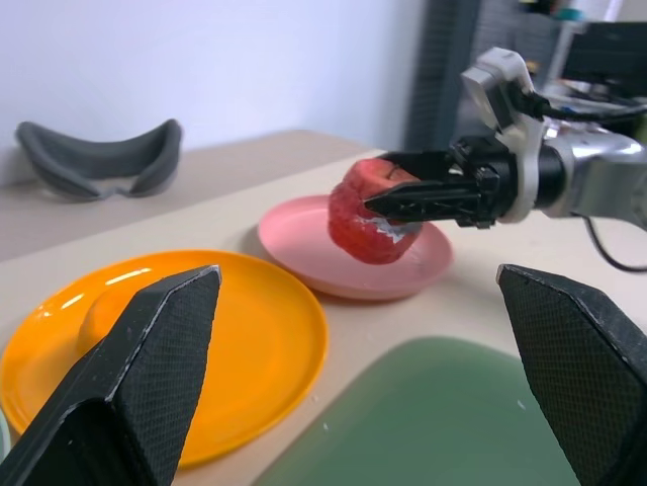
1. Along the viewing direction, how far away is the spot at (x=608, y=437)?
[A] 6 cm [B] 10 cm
A
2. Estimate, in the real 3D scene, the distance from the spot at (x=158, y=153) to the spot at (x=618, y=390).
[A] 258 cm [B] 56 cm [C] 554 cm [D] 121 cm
B
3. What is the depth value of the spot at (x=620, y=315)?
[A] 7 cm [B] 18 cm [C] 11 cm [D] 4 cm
A
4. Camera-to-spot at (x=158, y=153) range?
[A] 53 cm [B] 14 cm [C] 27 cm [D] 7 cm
A
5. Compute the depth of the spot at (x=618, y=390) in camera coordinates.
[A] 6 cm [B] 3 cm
A
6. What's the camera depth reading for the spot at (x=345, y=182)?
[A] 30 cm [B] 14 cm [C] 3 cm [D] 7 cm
A
